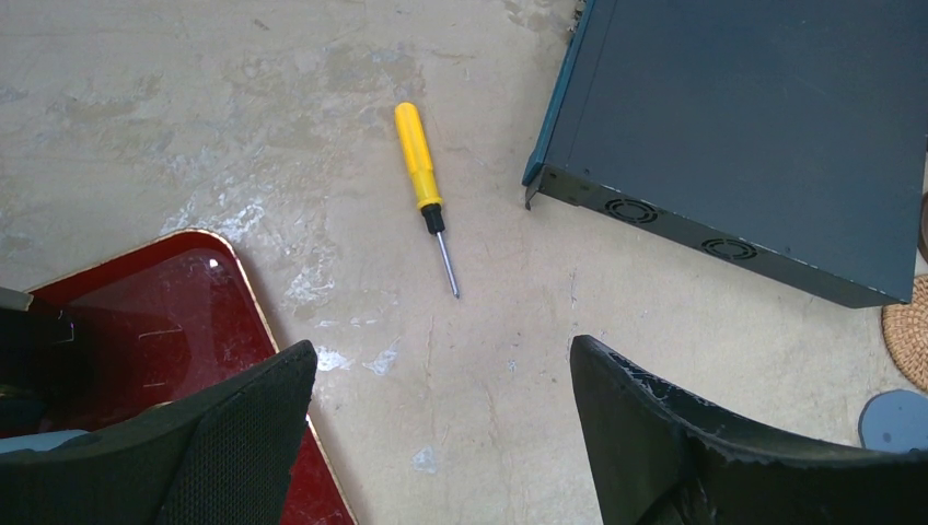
For alignment with the brown coaster located at 903,316, what lateral step should the arm take? In centimeters, please. Round it. Answer: 36 centimeters right
For alignment with the screwdriver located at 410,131, what lateral step should the arm take? In centimeters, please. Round it. Answer: 3 centimeters left
For alignment with the blue-grey coaster located at 894,416, what lateral step should the arm take? In centimeters, please. Round it. Answer: 34 centimeters right
What depth would a depth sensor at the camera report for the brown coaster located at 903,316? In centimeters, please. Round it. Answer: 38 centimeters
Give the depth of the screwdriver relative to the camera. In centimeters, please. Round it. Answer: 33 centimeters
How much does the wrist need to advance for the fingertips to be even with the blue-grey coaster located at 894,416? In centimeters, please. Round it. Answer: 8 centimeters
